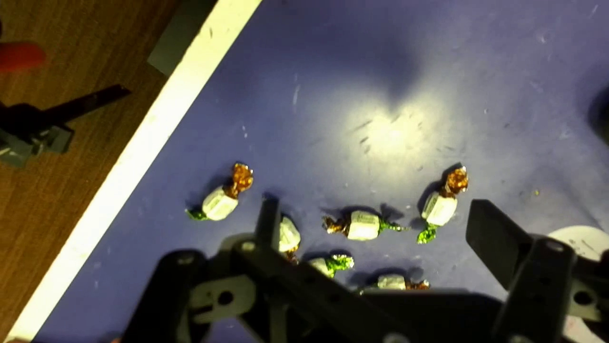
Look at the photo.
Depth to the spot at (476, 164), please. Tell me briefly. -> 0.242 m from the camera.
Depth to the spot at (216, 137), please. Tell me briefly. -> 0.237 m from the camera.
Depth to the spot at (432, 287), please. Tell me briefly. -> 0.291 m from the camera.
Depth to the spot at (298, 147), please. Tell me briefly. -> 0.239 m from the camera.
